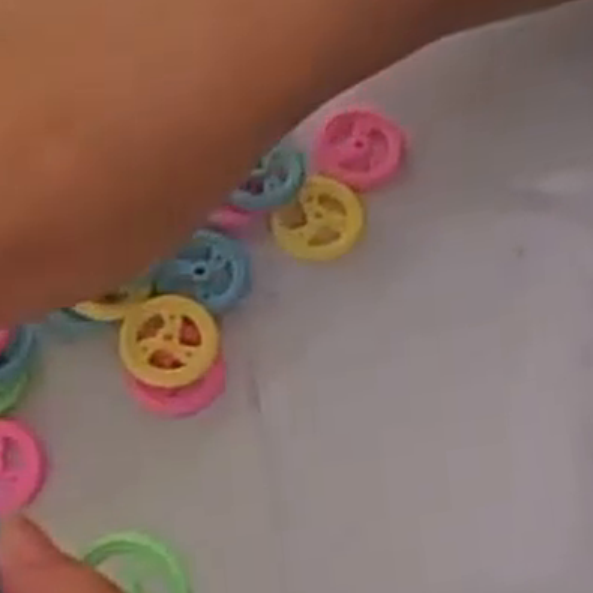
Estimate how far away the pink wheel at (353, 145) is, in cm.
38.9
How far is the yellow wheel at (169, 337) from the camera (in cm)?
35.5
